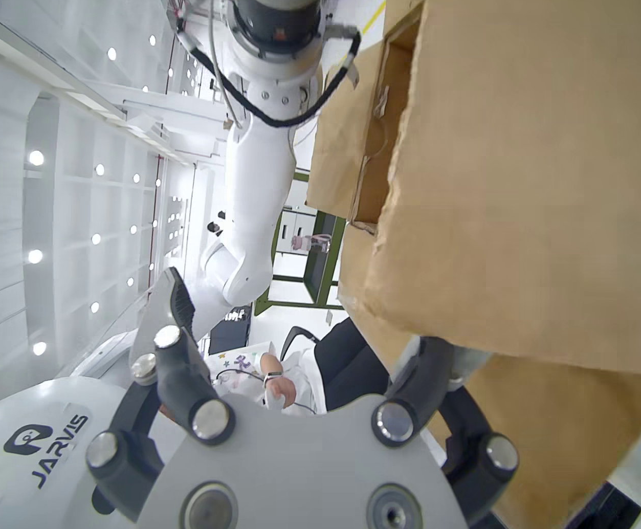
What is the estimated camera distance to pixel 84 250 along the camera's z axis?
4.448 meters

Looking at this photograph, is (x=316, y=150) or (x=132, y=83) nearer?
(x=316, y=150)

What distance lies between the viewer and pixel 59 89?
10.640 ft

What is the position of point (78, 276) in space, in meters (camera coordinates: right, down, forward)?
(-4.722, 0.246, 4.396)

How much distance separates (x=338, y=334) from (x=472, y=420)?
0.865m

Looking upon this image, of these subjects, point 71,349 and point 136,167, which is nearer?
point 71,349

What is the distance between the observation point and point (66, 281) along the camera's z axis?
414.4 centimetres

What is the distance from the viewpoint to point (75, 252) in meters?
4.259

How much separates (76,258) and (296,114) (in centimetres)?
620.2

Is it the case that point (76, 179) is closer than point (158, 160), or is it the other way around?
point (76, 179)

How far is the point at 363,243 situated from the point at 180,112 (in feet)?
20.980

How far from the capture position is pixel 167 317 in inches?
3.50

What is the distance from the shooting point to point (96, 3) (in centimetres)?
316.4

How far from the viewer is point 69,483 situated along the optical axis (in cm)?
16.7

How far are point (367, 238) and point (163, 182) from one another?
7.817 metres

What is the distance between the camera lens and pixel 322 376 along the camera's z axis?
87.6 cm

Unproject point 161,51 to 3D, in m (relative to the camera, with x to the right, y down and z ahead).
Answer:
(-3.768, -5.027, 5.048)

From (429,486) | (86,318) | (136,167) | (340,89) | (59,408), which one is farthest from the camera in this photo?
(136,167)

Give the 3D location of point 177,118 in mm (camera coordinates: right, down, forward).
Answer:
(-3121, -3150, 4898)

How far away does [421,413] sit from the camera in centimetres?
6.4

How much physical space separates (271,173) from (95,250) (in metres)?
6.446

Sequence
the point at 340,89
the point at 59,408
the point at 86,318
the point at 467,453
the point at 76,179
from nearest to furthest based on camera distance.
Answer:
the point at 467,453
the point at 59,408
the point at 340,89
the point at 76,179
the point at 86,318

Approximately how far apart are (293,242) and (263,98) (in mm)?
1088
